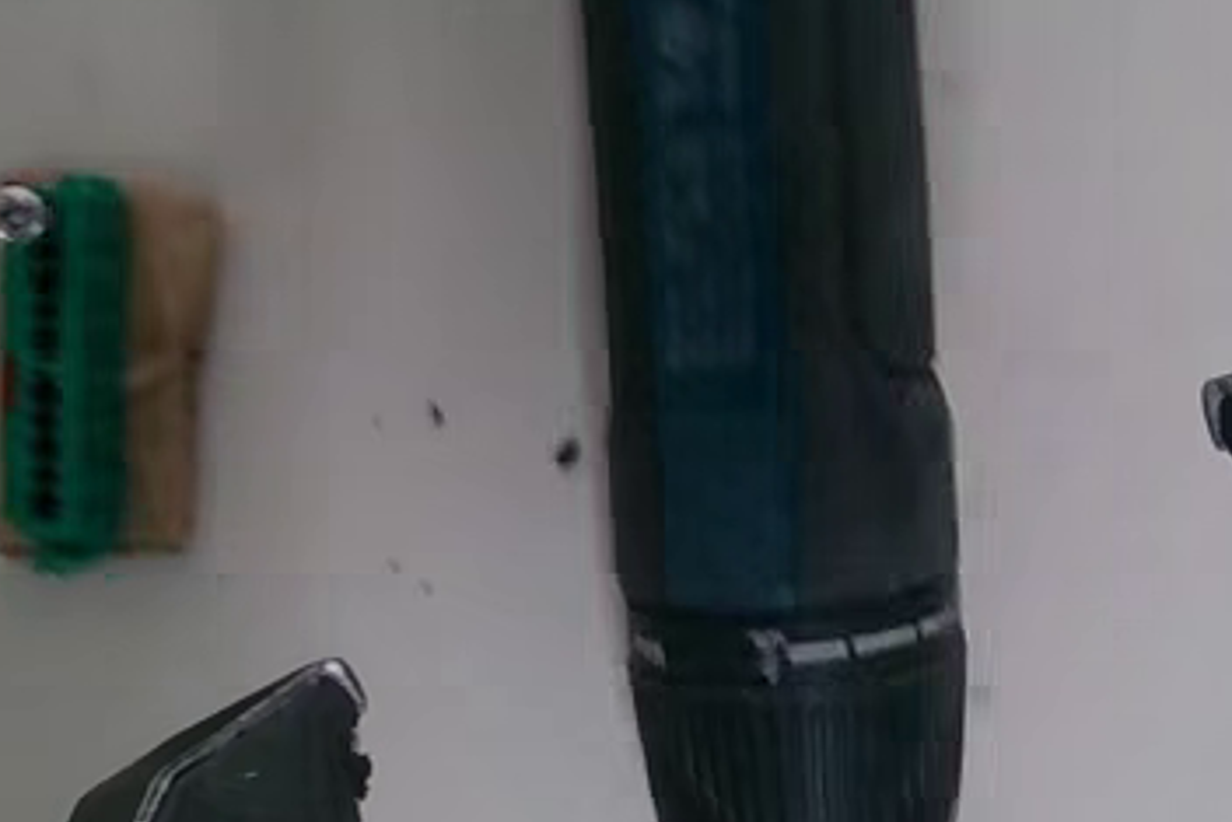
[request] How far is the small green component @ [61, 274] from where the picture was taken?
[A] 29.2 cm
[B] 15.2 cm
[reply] B
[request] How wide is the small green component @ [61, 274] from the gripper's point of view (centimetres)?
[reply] 1.3 cm.
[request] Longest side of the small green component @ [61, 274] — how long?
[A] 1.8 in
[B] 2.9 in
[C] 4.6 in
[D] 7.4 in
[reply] A
